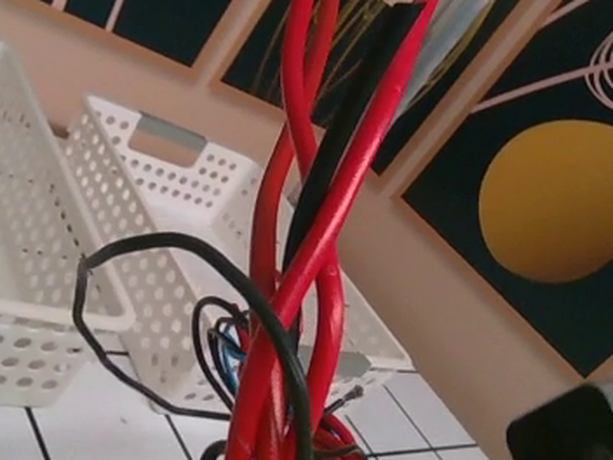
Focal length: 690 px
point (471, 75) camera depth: 0.88m
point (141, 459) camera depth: 0.39m
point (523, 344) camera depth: 0.77m
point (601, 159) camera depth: 0.77m
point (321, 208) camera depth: 0.08m
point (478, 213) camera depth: 0.84m
